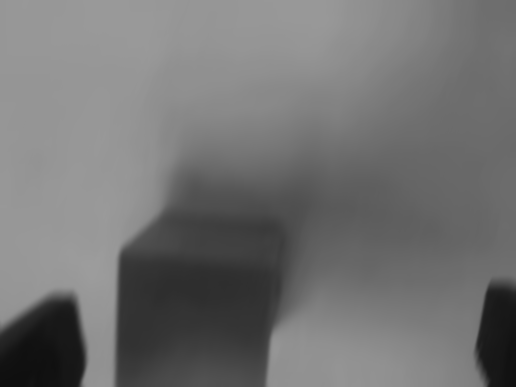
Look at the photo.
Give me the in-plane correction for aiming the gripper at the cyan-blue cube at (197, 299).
Translate 0.017 m left and 0.004 m up.
